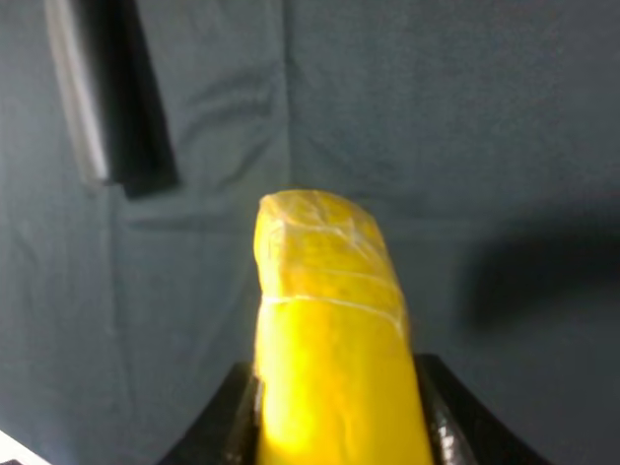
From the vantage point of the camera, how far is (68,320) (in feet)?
1.693

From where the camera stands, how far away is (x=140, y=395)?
450 mm

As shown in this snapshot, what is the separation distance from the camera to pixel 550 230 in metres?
0.237

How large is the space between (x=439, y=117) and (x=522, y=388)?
120mm

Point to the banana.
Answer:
[331,332]

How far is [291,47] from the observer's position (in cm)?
31.2

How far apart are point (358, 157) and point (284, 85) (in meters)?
0.061

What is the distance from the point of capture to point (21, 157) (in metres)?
0.544

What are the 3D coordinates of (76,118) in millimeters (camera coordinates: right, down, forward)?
(-154, -75, 400)

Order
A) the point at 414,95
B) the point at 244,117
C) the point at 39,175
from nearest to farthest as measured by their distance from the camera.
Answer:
the point at 414,95, the point at 244,117, the point at 39,175

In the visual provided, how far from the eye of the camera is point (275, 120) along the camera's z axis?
12.78 inches

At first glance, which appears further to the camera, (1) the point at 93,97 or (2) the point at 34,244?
(2) the point at 34,244

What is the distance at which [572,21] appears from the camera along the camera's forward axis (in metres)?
0.224

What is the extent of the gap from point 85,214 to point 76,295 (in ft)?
0.238

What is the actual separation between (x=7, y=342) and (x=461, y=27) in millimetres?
554

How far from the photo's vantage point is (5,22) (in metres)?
0.539

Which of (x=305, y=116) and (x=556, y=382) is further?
(x=305, y=116)

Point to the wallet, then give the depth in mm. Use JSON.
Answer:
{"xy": [105, 96], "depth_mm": 385}

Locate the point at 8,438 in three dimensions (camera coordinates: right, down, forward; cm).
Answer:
(-31.9, 21.9, 64.3)
